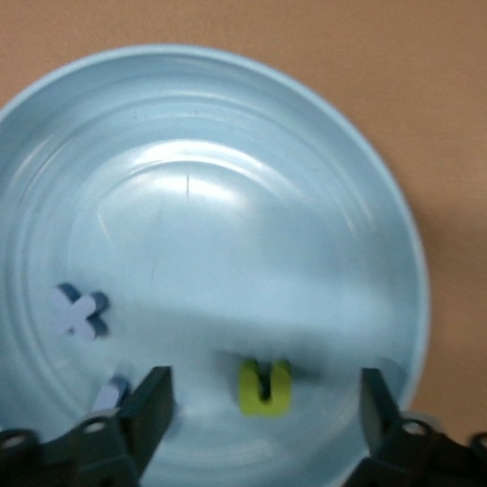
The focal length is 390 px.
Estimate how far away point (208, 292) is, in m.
0.18
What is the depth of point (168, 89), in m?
0.15
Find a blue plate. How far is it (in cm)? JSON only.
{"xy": [180, 182], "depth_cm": 17.0}
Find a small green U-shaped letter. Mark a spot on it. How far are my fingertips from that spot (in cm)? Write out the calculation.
Where the fingertips would meet: at (265, 396), depth ≈ 16.4 cm
Small green U-shaped letter: at (254, 405), depth ≈ 17.1 cm
Ahead = object depth - fingertip depth = 17.1 - 16.4 = 0.7 cm
Right of the fingertips ≈ -0.5 cm
Down from the fingertips ≈ 0.6 cm
Total distance = √(ahead² + right² + down²) = √(0.7² + (-0.5)² + 0.6²) = 1.0 cm
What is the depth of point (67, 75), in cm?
14.4
